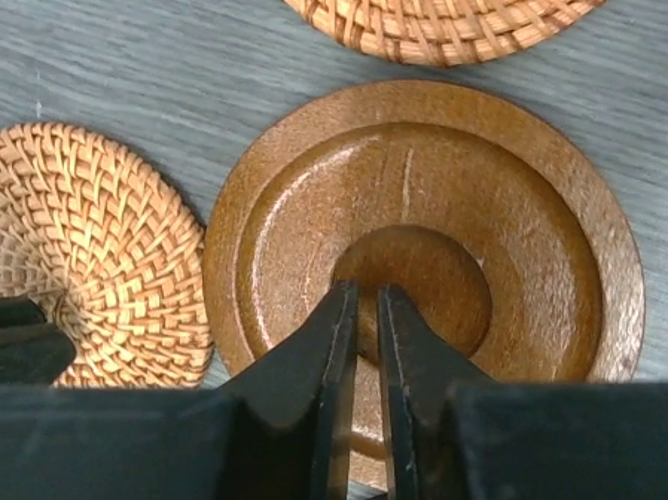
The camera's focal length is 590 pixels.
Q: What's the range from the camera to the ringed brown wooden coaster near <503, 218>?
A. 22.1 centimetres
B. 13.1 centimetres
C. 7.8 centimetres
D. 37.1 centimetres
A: B. 13.1 centimetres
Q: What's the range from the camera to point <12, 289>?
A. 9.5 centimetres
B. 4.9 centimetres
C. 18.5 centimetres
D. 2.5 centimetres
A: C. 18.5 centimetres
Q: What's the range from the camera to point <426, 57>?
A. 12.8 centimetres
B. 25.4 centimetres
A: A. 12.8 centimetres
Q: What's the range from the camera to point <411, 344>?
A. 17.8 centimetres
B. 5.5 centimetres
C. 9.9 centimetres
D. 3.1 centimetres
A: C. 9.9 centimetres
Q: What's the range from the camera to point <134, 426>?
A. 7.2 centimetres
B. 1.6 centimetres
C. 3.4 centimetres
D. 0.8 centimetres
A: C. 3.4 centimetres
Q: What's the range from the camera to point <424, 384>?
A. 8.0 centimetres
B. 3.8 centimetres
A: A. 8.0 centimetres
